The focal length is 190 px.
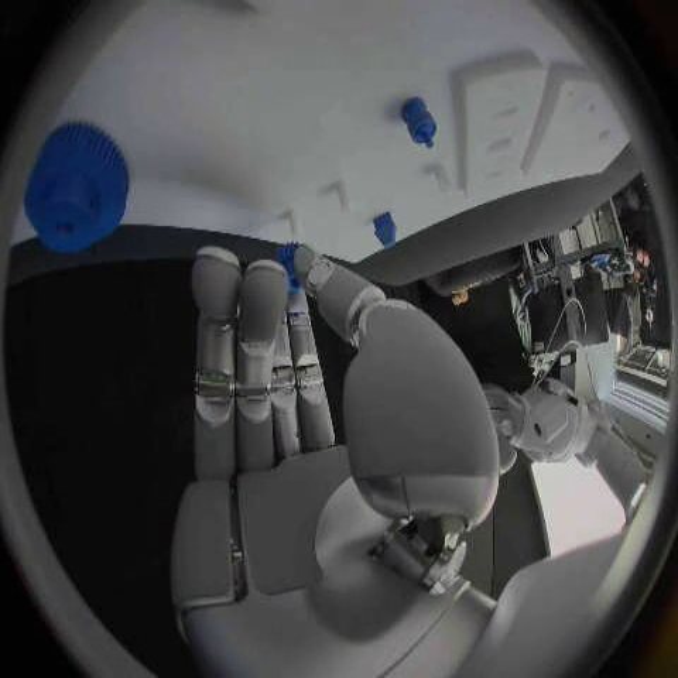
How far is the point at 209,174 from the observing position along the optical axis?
0.246 feet

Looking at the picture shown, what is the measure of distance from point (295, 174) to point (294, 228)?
0.034 meters

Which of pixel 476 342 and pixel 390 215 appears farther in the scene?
pixel 476 342

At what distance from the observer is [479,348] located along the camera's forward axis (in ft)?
7.930

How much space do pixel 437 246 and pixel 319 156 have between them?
30.5 cm

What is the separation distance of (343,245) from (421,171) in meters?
0.115

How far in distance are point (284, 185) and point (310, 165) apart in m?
0.020

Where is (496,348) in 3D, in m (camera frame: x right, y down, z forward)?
(2.465, 0.117, 2.253)

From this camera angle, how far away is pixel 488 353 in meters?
2.328

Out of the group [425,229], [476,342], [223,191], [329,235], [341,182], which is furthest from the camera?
[476,342]

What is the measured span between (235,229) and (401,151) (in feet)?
0.420

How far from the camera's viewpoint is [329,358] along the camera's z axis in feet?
2.877

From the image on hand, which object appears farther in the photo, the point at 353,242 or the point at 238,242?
the point at 353,242

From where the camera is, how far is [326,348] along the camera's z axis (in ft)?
2.858

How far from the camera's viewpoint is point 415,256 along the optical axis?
0.345 m

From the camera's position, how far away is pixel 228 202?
10.1 cm

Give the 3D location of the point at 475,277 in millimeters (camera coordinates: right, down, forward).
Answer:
(978, -337, 1073)

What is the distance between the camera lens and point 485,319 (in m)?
2.308

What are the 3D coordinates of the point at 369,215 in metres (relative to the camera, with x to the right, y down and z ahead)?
(0.034, -0.093, 0.164)

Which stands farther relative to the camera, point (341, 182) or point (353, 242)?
point (353, 242)

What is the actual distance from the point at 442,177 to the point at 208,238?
0.619 ft

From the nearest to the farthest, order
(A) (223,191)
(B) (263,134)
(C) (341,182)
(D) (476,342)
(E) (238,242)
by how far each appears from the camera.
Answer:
(B) (263,134) < (A) (223,191) < (C) (341,182) < (E) (238,242) < (D) (476,342)

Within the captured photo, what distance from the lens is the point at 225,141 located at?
0.204 ft
